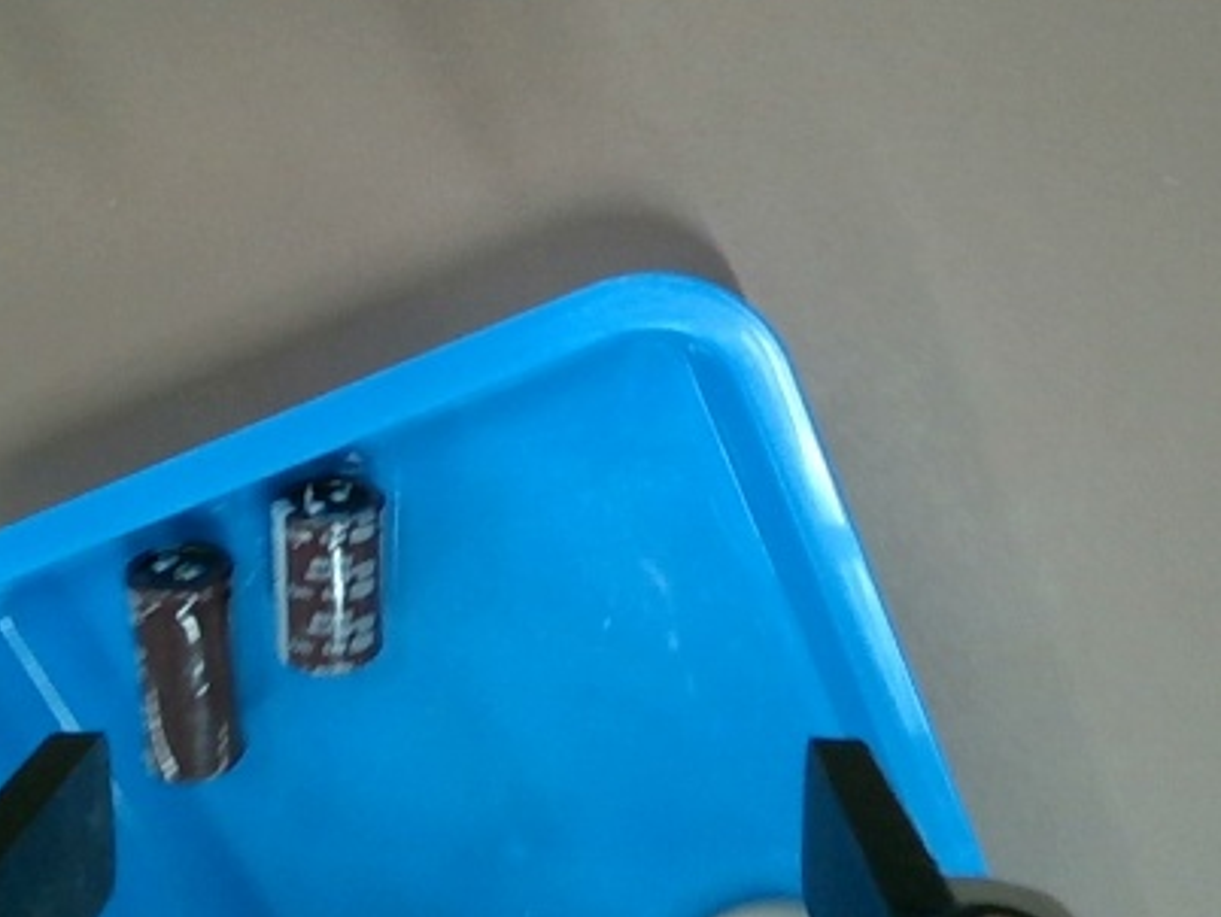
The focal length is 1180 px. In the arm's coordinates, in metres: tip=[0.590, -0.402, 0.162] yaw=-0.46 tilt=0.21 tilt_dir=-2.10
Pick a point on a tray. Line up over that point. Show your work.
Tray: at (584, 587)
Going straight down, the gripper lands at: (501, 407)
Gap right in the picture ≈ 0.023 m
Gap up in the picture ≈ -0.055 m
Picture right, in the arm's axes = (cos(yaw), sin(yaw)) = (cos(-0.46), sin(-0.46)) = (0.896, -0.444)
Picture up, in the arm's axes = (-sin(yaw), cos(yaw)) = (0.444, 0.896)
Move = gap right * picture right + gap up * picture up = 0.023 * (0.896, -0.444) + (-0.055) * (0.444, 0.896) = (-0.004, -0.059) m
New position = tip + move = (0.590, -0.402) + (-0.004, -0.059) = (0.586, -0.461) m
Length of the move = sqrt((-0.004)^2 + (-0.059)^2) = 0.059 m
Lined up before the move (within 0.02 m)? 0.059 >= 0.02, so no
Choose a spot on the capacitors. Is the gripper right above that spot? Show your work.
Capacitors: at (183, 663)
Going straight down, the gripper lands at: (501, 407)
Gap right in the picture ≈ -0.087 m
Gap up in the picture ≈ -0.064 m
Picture right, in the arm's axes = (cos(yaw), sin(yaw)) = (cos(-0.46), sin(-0.46)) = (0.896, -0.444)
Picture up, in the arm's axes = (-sin(yaw), cos(yaw)) = (0.444, 0.896)
Move = gap right * picture right + gap up * picture up = -0.087 * (0.896, -0.444) + (-0.064) * (0.444, 0.896) = (-0.106, -0.019) m
New position = tip + move = (0.590, -0.402) + (-0.106, -0.019) = (0.484, -0.421) m
Length of the move = sqrt((-0.106)^2 + (-0.019)^2) = 0.108 m
Lined up (within 0.02 m)? 0.108 >= 0.02, so no
